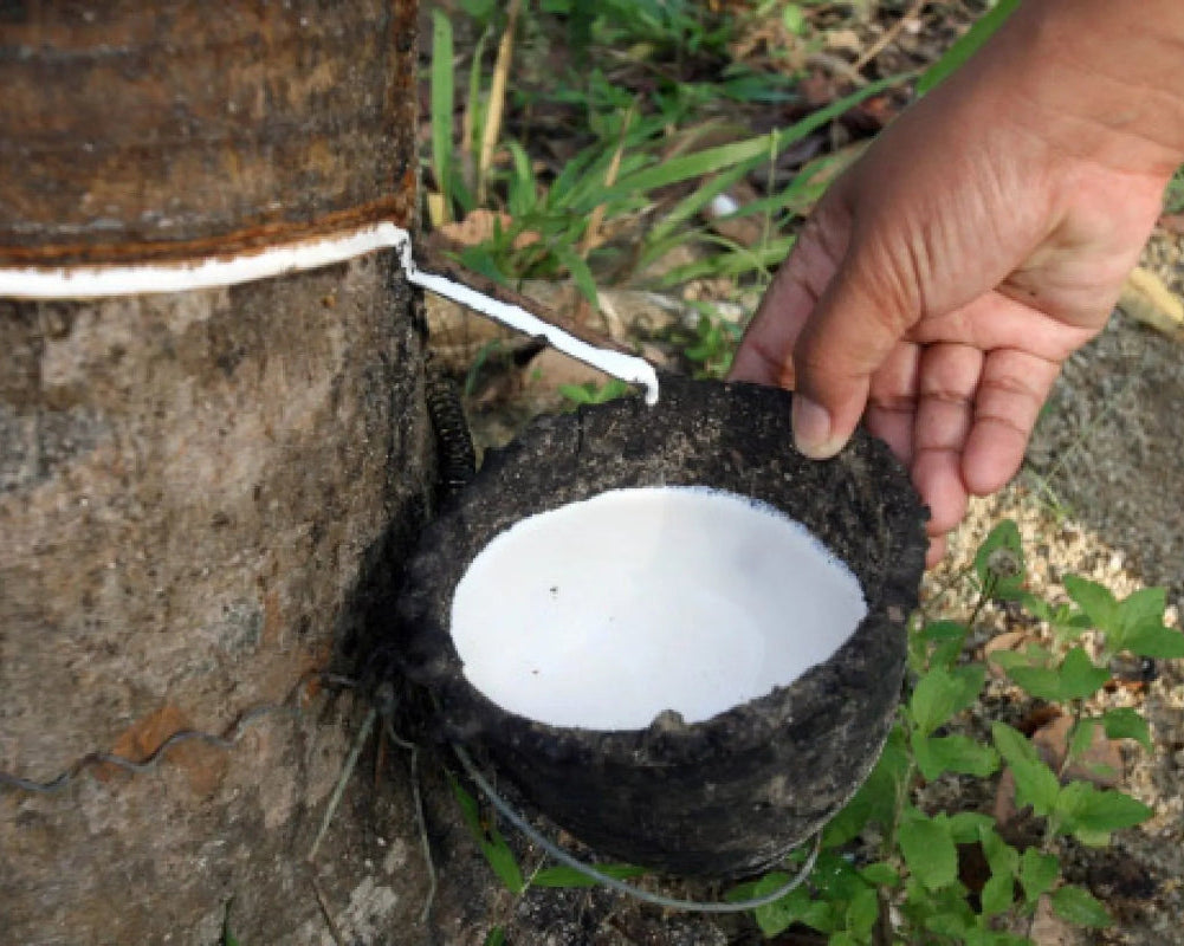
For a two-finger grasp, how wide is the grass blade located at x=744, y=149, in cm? 1.0 centimeters
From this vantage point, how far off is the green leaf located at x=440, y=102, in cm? 81.2 centimeters
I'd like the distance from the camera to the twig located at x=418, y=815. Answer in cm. 55.1 centimeters
